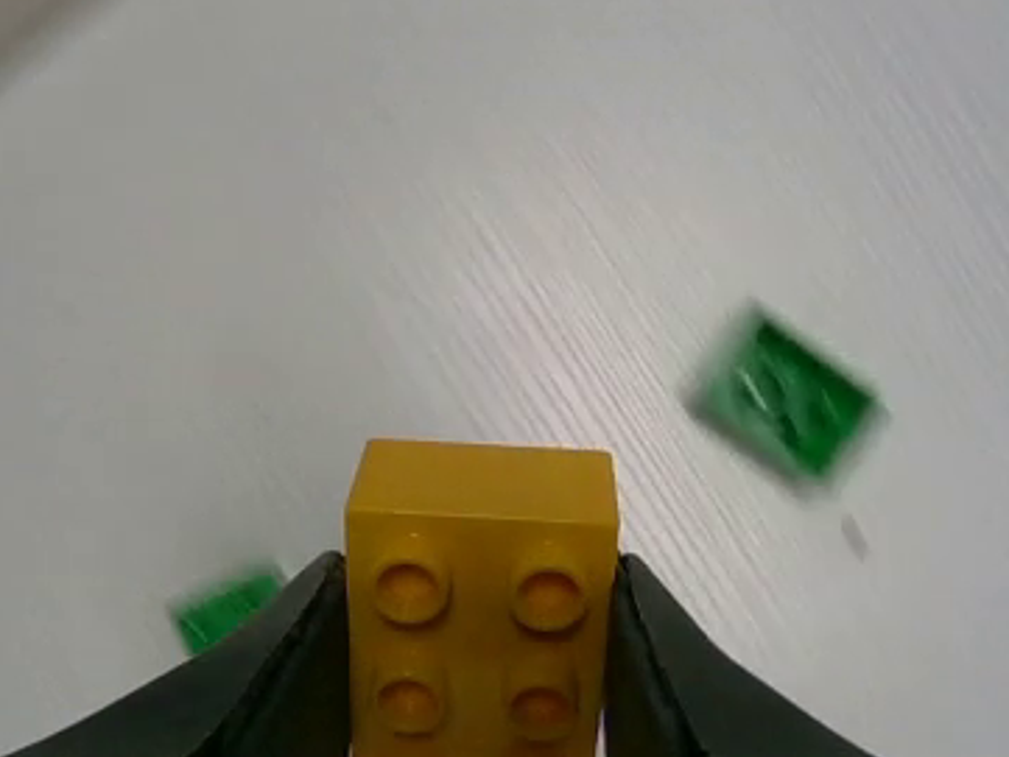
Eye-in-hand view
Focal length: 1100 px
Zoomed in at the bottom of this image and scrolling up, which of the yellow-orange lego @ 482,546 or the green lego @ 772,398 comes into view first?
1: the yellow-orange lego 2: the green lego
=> 1
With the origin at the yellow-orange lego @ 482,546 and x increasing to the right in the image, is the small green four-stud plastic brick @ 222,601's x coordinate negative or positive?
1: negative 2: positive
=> 1
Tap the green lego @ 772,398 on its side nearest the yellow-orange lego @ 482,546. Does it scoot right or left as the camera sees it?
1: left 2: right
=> 2
